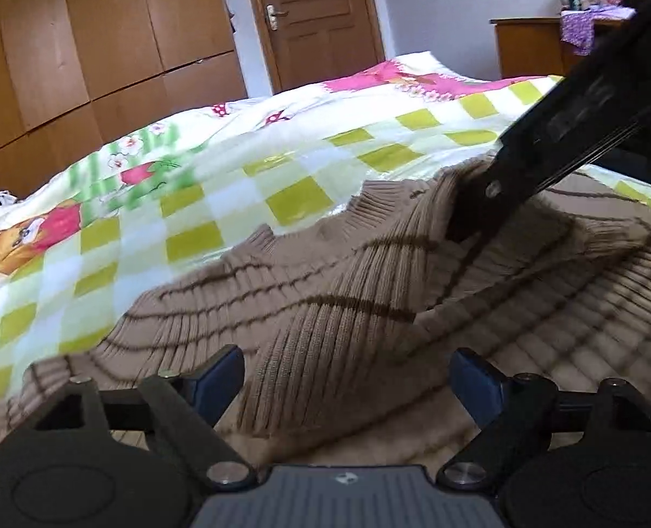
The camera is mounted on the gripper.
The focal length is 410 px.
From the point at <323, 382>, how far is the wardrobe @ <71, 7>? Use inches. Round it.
I get 89 in.
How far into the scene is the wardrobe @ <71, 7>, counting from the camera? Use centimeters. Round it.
The camera is 144 cm from the wardrobe @ <71, 7>.
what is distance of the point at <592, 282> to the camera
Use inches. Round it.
It's about 8 in away.
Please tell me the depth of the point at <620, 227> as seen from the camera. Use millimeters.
I'd say 213 mm.
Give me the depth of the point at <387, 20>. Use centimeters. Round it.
Looks like 261 cm.
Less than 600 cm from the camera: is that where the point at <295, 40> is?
Yep
